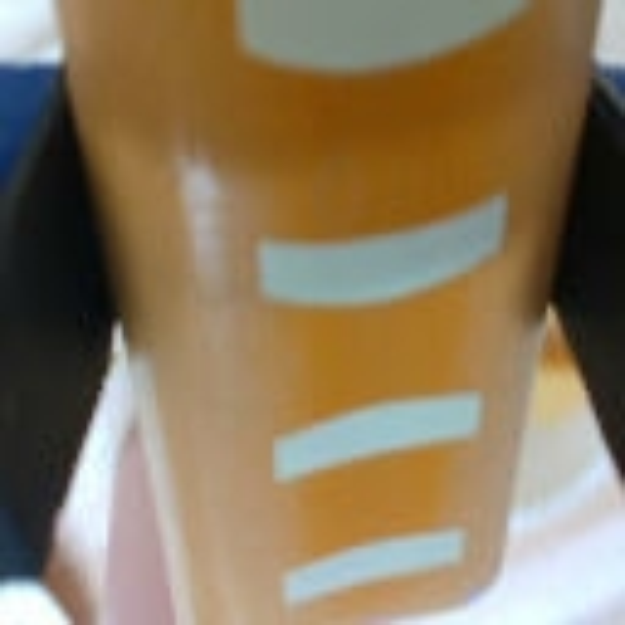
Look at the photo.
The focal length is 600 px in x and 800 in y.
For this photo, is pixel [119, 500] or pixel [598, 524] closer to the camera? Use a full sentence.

Of pixel [119, 500] and pixel [598, 524], the camera is closer to pixel [119, 500].

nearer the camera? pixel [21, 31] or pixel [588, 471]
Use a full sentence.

The nearer to the camera, of pixel [21, 31] and pixel [588, 471], is pixel [21, 31].

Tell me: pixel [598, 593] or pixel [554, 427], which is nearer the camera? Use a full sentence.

When pixel [598, 593] and pixel [554, 427] are compared by distance to the camera, the closer is pixel [554, 427].

